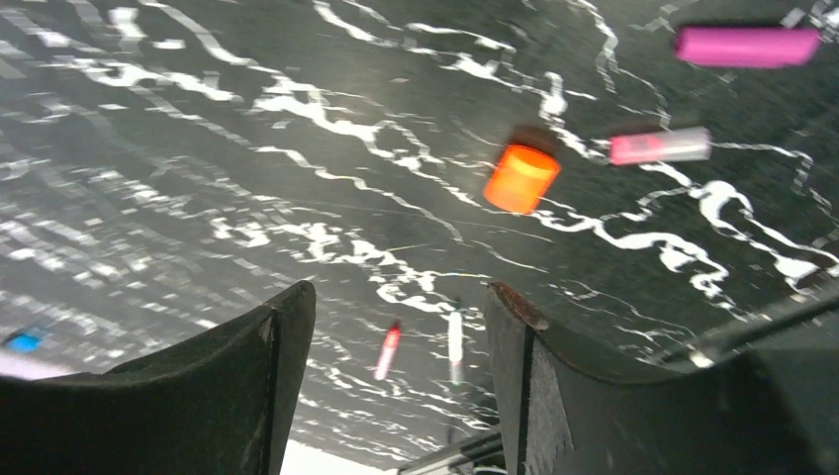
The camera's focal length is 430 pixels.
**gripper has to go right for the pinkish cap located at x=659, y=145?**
yep

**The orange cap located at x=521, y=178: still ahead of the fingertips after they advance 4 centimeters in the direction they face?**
yep

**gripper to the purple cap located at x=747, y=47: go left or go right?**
right

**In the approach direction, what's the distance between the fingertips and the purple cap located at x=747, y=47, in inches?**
2.7

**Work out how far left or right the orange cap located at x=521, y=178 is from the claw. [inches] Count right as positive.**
2.3

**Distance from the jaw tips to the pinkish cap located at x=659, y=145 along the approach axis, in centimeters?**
7.2

